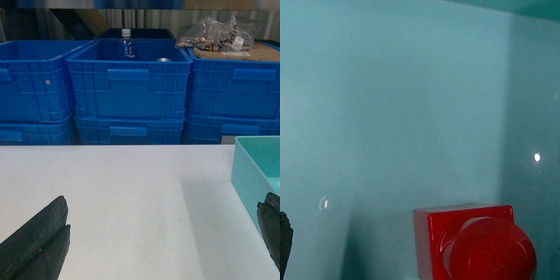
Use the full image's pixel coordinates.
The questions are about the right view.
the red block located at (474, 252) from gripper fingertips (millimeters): 17
